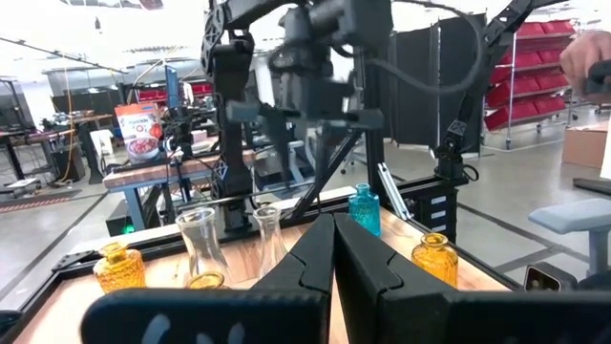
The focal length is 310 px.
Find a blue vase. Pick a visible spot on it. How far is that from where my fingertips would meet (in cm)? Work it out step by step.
Where the fingertips would meet: pixel (336, 228), depth ~ 11.0 cm
Blue vase: pixel (364, 201), depth ~ 63.0 cm
Ahead = object depth - fingertip depth = 63.0 - 11.0 = 52.0 cm
Right of the fingertips ~ 10.5 cm
Down from the fingertips ~ 3.5 cm
Distance = sqrt(ahead**2 + right**2 + down**2) = sqrt(52.0**2 + 10.5**2 + 3.5**2) = 53.2 cm
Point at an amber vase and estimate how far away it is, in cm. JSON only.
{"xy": [433, 254], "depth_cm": 42.5}
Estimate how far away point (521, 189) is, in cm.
302.8
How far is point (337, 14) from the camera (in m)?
0.295
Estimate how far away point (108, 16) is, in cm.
425.0
